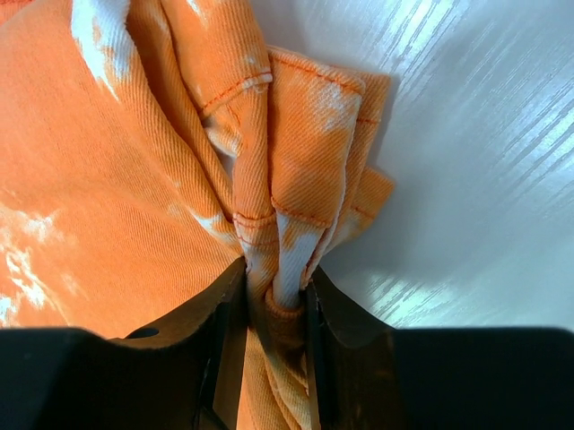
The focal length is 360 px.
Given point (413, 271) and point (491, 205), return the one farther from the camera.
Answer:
Point (413, 271) is deeper.
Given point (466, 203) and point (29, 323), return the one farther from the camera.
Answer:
Point (29, 323) is deeper.
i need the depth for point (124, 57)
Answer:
105 millimetres.
